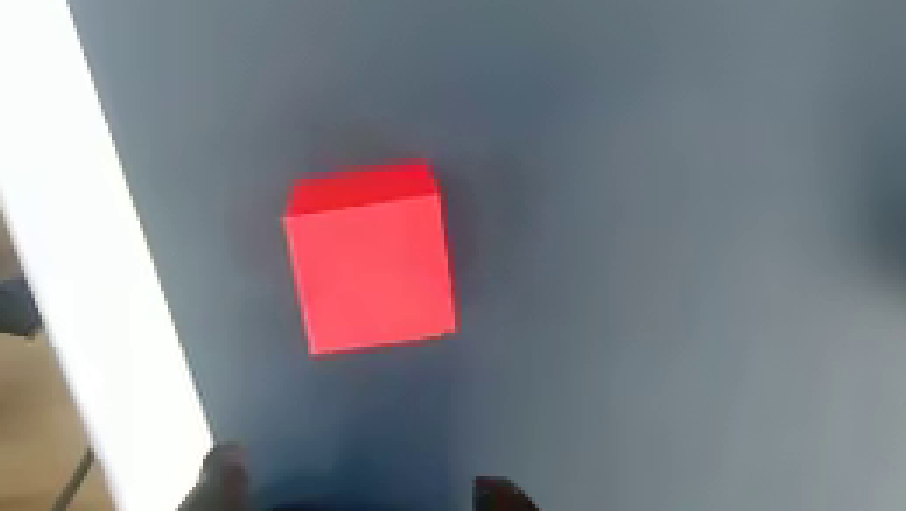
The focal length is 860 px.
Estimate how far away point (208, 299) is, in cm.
20.8
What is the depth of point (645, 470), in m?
0.221
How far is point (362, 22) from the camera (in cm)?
19.5
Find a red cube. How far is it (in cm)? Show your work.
Position in the image: (365, 236)
Edges: (294, 268), (447, 246)
Size in the image = √((447 - 294)² + (268 - 246)²) = 155 px
True size ≈ 3.2 cm
Depth = focal length · true size / size in the image = 860 · 3.2 / 155 = 17.8 cm
